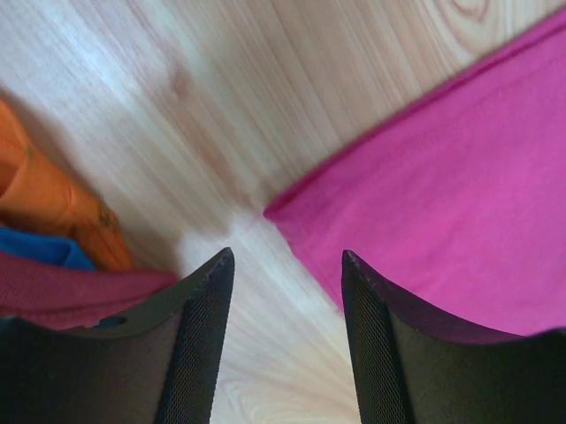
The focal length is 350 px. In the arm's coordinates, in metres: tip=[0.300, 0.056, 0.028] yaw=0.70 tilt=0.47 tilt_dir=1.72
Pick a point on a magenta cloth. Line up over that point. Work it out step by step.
Magenta cloth: pixel (447, 198)
Spot straight below the gripper: (276, 238)
Offset right in the picture ≈ 0.091 m
Offset up in the picture ≈ 0.012 m
Picture right, in the arm's axes = (cos(yaw), sin(yaw)) = (cos(0.70), sin(0.70)) = (0.765, 0.644)
Picture up, in the arm's axes = (-sin(yaw), cos(yaw)) = (-0.644, 0.765)
Move = offset right × picture right + offset up × picture up = 0.091 × (0.765, 0.644) + 0.012 × (-0.644, 0.765) = (0.062, 0.068) m
Target = tip + move = (0.300, 0.056) + (0.062, 0.068) = (0.362, 0.124) m
Distance to move = √(0.062² + 0.068²) = 0.092 m
Lined up before moving (within 0.02 m)? 0.092 ≥ 0.02, so no
